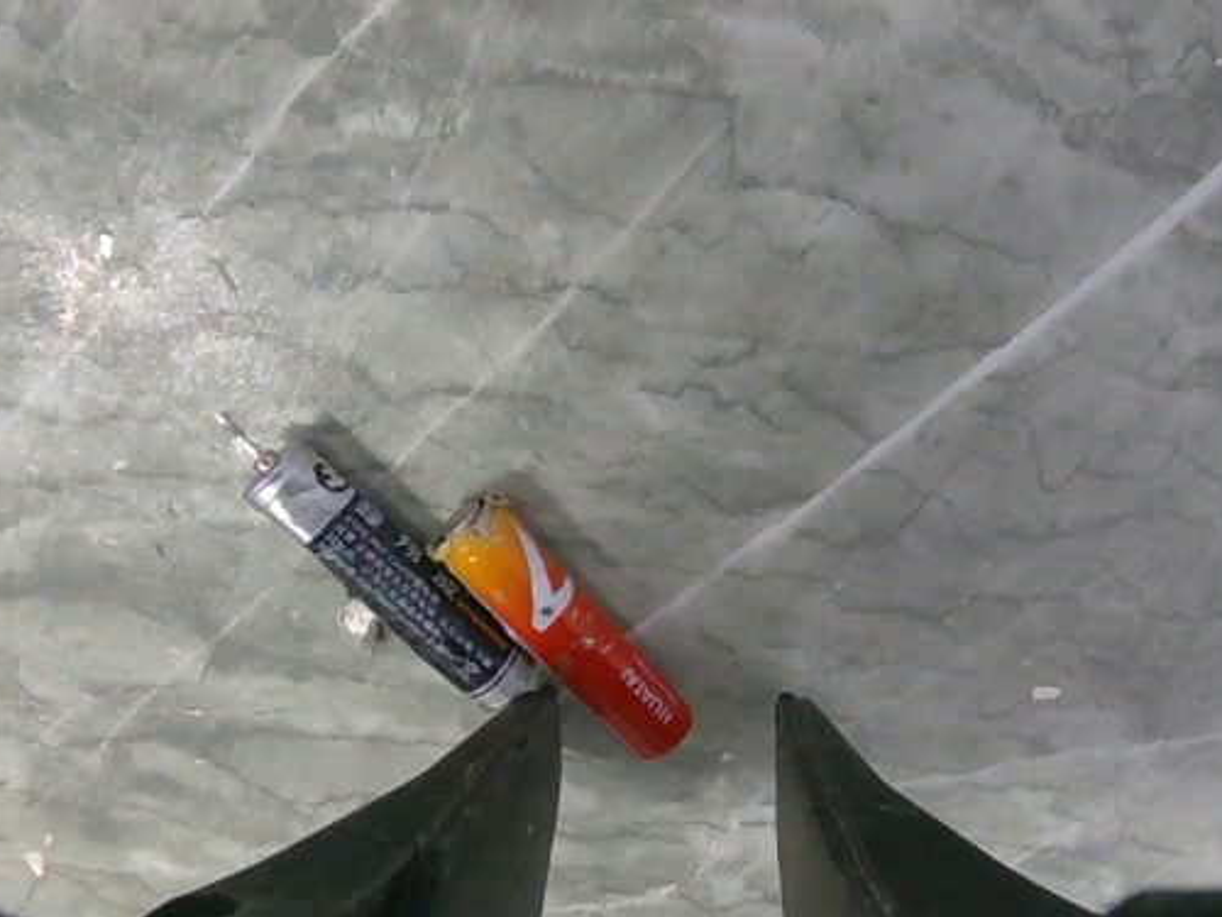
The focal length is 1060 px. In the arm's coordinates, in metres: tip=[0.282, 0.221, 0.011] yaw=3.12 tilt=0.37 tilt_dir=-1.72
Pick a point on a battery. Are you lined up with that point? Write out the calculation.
Battery: at (507, 568)
Spot straight below the gripper: (662, 715)
Gap right in the picture: about -0.020 m
Gap up in the picture: about 0.027 m
Picture right, in the arm's axes = (cos(yaw), sin(yaw)) = (cos(3.12), sin(3.12)) = (-1.000, 0.022)
Picture up, in the arm's axes = (-sin(yaw), cos(yaw)) = (-0.022, -1.000)
Move = gap right * picture right + gap up * picture up = -0.020 * (-1.000, 0.022) + 0.027 * (-0.022, -1.000) = (0.019, -0.027) m
Target = tip + move = (0.282, 0.221) + (0.019, -0.027) = (0.301, 0.194) m
Length of the move = sqrt(0.019^2 + (-0.027)^2) = 0.033 m
Lined up (within 0.02 m)? 0.033 >= 0.02, so no
